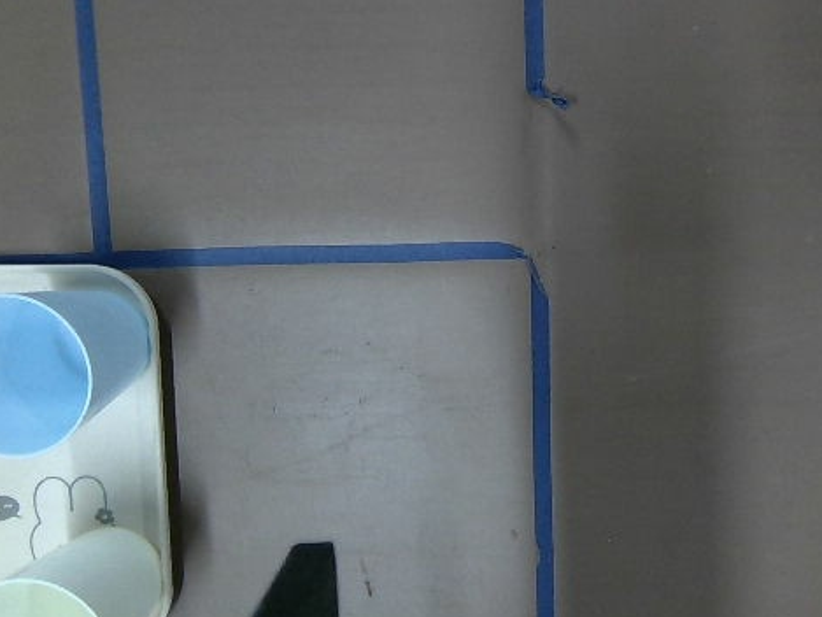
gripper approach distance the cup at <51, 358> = 11 inches.
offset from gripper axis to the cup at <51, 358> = Left: 11 inches, down: 1 inch.
